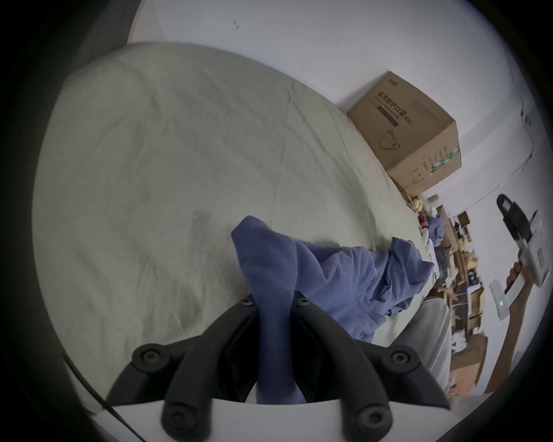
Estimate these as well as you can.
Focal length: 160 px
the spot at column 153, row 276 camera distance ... 0.100 meters
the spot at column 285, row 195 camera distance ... 0.212 meters
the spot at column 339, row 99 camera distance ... 0.857 meters
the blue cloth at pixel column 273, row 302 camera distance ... 0.089 meters
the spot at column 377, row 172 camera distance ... 0.546 meters
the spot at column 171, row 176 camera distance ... 0.141 meters
